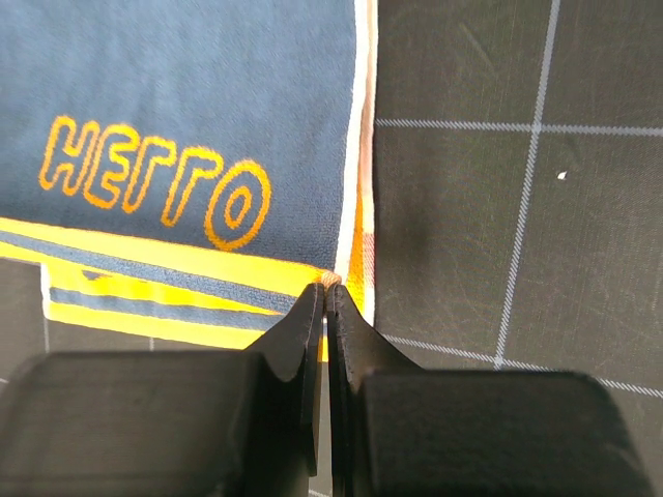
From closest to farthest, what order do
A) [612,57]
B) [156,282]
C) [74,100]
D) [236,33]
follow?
[612,57]
[156,282]
[236,33]
[74,100]

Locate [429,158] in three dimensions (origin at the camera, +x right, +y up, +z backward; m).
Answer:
(0.046, 0.042, -0.192)

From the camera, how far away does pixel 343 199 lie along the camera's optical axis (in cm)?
20.2

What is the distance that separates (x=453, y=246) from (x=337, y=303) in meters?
0.090

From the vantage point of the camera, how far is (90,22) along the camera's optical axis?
0.250 metres

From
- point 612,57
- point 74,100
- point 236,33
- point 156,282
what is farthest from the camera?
point 74,100

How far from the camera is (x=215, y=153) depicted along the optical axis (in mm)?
230

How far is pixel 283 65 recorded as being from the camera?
21.0 cm

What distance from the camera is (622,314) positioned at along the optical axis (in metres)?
0.173

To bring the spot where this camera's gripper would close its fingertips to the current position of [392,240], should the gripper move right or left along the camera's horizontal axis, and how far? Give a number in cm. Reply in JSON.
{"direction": "right", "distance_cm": 3.2}

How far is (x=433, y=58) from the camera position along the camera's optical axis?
18.5cm

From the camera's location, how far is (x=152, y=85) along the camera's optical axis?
9.42 inches

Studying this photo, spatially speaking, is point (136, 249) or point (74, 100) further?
point (74, 100)

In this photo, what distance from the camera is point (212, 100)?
22.7cm

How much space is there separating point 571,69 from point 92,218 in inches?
10.95

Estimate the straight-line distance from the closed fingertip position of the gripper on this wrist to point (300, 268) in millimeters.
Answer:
23

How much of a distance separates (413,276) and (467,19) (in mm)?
120

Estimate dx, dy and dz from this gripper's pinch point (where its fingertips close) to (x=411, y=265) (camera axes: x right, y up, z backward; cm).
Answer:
(4.2, 0.9, -5.3)

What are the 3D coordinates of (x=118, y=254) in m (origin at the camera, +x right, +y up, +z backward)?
(-0.103, -0.003, -0.194)

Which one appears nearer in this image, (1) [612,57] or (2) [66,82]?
(1) [612,57]

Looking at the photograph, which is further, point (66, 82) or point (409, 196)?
point (66, 82)

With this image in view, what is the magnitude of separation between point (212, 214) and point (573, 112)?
0.186 metres

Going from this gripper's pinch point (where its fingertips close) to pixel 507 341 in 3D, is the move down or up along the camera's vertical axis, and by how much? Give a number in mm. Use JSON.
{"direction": "down", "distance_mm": 26}

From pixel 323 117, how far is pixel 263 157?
4.0 centimetres

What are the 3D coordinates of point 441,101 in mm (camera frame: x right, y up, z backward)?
(50, 68, -187)

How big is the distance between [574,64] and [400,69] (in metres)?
0.073

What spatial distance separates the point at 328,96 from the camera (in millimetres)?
204
